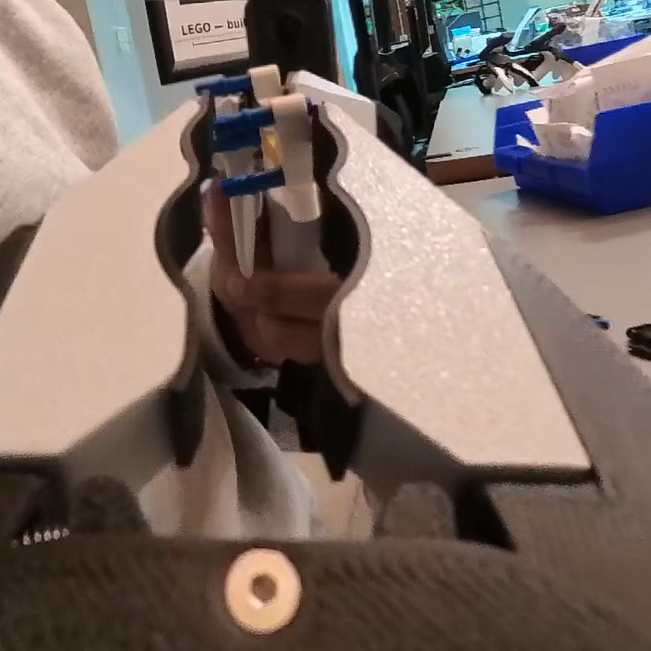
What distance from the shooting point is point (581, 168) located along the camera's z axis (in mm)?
606

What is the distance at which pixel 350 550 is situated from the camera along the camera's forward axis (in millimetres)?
60

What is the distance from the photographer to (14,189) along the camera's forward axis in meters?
0.229

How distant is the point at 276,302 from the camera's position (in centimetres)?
26.1

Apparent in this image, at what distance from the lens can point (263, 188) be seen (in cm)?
15.2

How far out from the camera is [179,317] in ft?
0.262

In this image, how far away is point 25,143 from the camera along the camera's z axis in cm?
24.1

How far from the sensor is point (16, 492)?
0.064 metres

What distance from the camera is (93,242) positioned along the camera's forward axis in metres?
0.088
